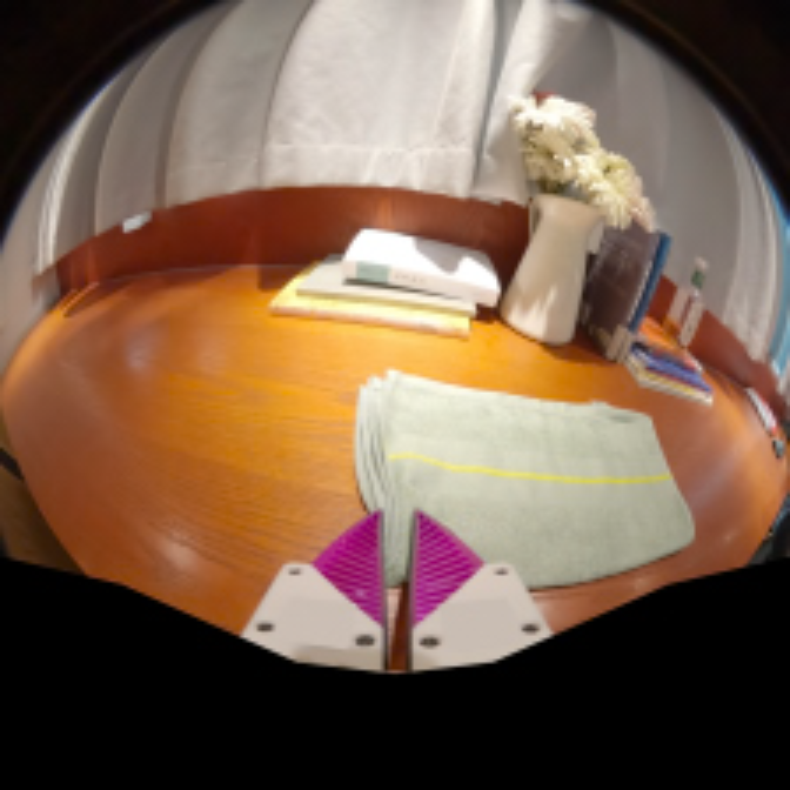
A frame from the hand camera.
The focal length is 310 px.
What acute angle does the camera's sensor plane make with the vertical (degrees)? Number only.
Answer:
42
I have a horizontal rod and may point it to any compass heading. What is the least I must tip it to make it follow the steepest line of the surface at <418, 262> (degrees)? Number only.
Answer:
10
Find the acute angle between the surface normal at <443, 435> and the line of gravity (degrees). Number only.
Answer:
2
